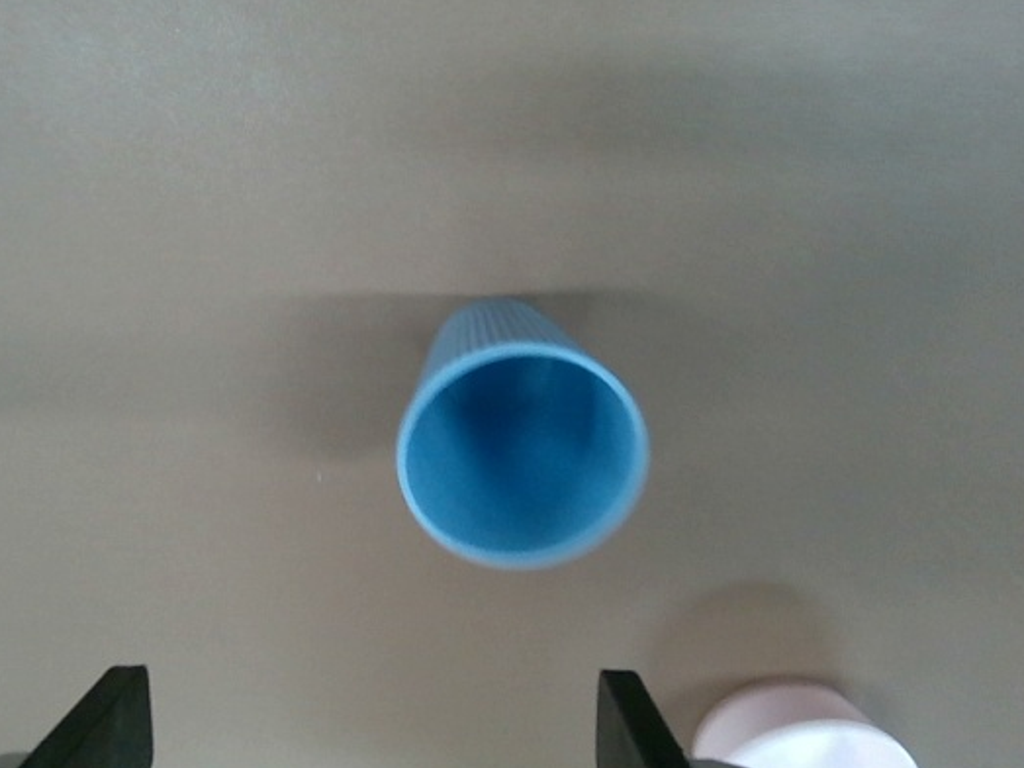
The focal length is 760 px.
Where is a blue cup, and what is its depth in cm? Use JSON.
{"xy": [521, 437], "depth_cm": 35.4}
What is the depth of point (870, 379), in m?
0.36
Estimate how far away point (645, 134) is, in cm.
31.0
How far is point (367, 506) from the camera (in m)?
0.38
